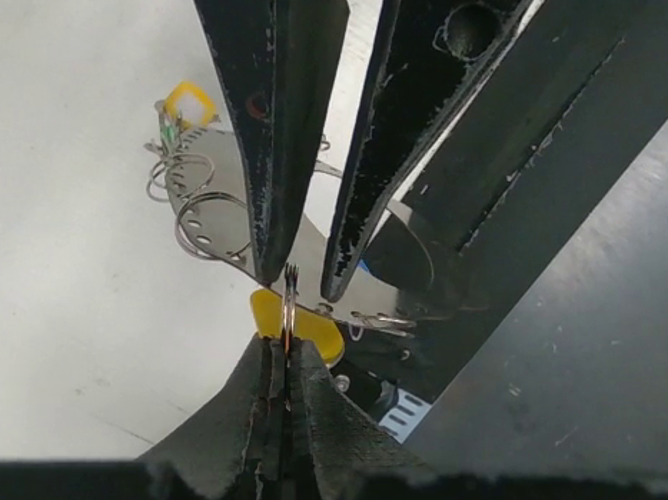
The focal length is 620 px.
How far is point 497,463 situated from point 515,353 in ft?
0.354

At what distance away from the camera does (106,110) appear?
1.357 feet

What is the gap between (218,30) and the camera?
10.4 cm

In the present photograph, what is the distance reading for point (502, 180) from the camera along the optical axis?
1.520 ft

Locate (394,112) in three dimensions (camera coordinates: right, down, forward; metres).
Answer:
(0.010, -0.023, 0.104)

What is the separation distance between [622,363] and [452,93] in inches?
19.50

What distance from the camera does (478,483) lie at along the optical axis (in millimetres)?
34

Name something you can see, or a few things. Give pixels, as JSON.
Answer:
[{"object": "yellow plastic-headed key", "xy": [322, 339]}, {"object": "small silver wire ring", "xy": [288, 299]}]

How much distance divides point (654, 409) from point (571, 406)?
0.076m

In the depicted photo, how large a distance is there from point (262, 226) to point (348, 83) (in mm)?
308

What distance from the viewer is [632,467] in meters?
0.562

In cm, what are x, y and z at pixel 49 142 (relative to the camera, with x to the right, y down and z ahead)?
(-19.5, -7.4, 41.5)

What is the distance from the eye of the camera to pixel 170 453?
7.8 cm

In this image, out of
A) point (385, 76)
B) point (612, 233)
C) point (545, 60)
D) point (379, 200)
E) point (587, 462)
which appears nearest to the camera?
point (385, 76)

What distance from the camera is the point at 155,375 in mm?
479

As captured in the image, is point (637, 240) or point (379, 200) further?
point (637, 240)

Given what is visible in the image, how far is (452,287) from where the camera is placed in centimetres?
48.6

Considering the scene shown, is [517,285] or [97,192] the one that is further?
[517,285]
